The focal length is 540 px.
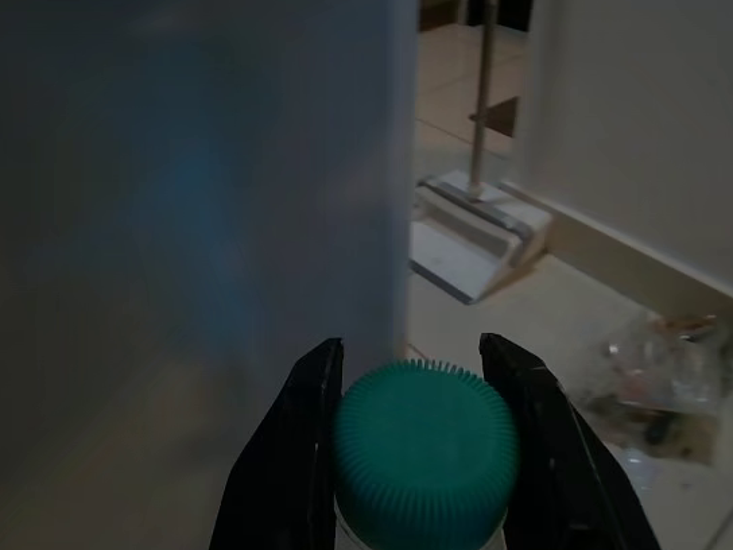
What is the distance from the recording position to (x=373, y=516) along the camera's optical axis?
0.231 ft

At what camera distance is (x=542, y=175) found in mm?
878

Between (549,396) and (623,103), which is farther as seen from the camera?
(623,103)

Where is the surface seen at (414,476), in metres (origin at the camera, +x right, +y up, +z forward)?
(0.006, -0.027, 0.072)

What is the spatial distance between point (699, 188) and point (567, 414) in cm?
77.5

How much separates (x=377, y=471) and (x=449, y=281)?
78.6cm

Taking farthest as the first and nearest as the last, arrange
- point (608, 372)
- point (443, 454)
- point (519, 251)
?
1. point (519, 251)
2. point (608, 372)
3. point (443, 454)

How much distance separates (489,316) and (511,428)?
2.490ft

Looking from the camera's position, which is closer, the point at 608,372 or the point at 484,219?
the point at 608,372

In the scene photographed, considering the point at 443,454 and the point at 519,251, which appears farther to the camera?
the point at 519,251

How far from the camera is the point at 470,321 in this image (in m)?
0.813

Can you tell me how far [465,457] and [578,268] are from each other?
2.893 ft

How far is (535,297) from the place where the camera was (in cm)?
84.7

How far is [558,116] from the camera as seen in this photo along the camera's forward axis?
2.672ft

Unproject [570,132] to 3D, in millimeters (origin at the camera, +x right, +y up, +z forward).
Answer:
(306, 213, 812)

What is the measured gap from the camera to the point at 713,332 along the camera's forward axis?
725 mm

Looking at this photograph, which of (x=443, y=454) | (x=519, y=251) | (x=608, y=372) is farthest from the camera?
(x=519, y=251)

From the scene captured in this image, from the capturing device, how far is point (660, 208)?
2.503 feet

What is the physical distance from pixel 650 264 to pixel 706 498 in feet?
1.090

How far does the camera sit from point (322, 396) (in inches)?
3.17

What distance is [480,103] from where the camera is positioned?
791mm

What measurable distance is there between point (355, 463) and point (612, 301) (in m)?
0.855

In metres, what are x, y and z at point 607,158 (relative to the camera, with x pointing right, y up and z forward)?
(0.351, 0.170, 0.788)
